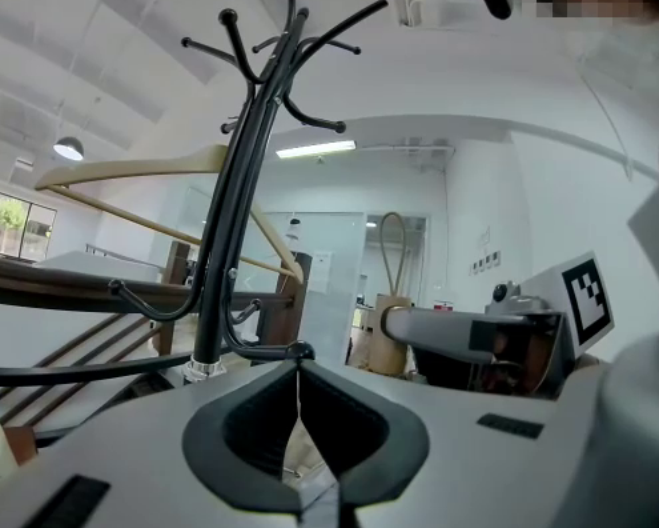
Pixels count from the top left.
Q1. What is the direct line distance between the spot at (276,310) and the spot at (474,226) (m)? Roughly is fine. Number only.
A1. 1.8

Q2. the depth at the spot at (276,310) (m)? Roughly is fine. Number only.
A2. 1.0

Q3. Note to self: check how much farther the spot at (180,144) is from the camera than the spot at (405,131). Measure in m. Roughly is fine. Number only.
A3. 0.6

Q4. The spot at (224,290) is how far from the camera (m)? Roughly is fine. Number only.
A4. 0.2

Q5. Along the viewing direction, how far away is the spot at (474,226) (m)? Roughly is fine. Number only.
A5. 1.7

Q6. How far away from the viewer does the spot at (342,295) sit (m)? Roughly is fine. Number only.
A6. 3.0

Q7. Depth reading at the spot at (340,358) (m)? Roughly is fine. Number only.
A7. 2.9

